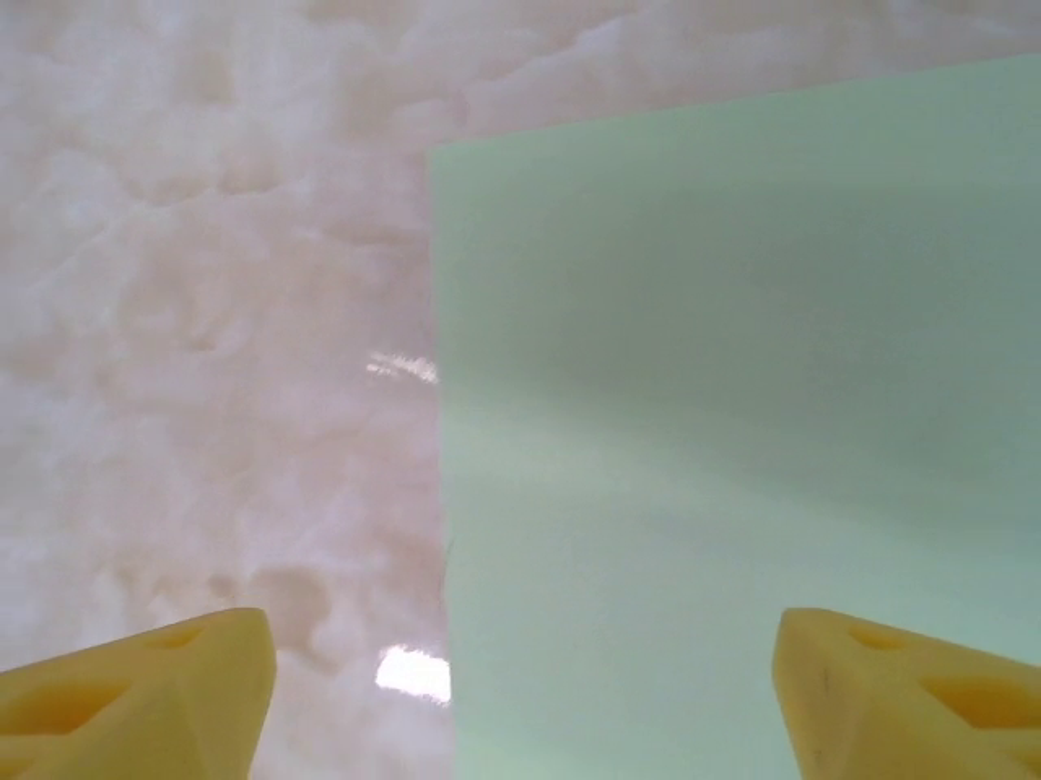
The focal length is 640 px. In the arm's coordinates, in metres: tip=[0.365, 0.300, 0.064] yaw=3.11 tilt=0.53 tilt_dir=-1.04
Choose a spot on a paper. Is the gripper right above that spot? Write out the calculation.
Paper: pixel (739, 325)
Spot straight below the gripper: (594, 549)
Error right in the image ≈ 0.031 m
Error up in the image ≈ 0.050 m
Image right, in the arm's axes = (cos(yaw), sin(yaw)) = (cos(3.11), sin(3.11)) = (-1.000, 0.032)
Image up, in the arm's axes = (-sin(yaw), cos(yaw)) = (-0.032, -1.000)
Move = error right × image right + error up × image up = 0.031 × (-1.000, 0.032) + 0.050 × (-0.032, -1.000) = (-0.033, -0.049) m
Target = tip + move = (0.365, 0.300) + (-0.033, -0.049) = (0.332, 0.251) m
Length of the move = √((-0.033)² + (-0.049)²) = 0.059 m
Lined up (within 0.02 m)? 0.059 ≥ 0.02, so no
